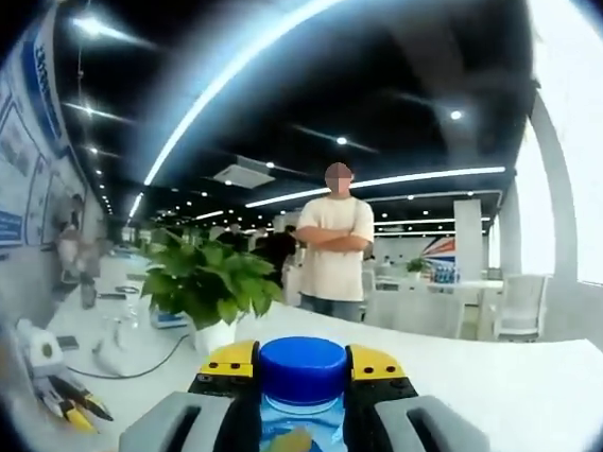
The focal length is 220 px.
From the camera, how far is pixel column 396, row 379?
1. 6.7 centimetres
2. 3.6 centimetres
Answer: 1.
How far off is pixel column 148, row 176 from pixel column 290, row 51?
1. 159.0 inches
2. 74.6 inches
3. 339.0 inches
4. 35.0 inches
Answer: 1.
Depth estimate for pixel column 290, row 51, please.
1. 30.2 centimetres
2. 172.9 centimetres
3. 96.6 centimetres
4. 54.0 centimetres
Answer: 2.
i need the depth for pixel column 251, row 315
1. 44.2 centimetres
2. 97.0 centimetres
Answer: 2.
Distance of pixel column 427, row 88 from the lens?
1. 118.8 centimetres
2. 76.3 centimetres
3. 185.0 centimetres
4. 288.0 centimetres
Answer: 3.
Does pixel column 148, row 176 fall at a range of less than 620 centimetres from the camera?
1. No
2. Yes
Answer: 2.
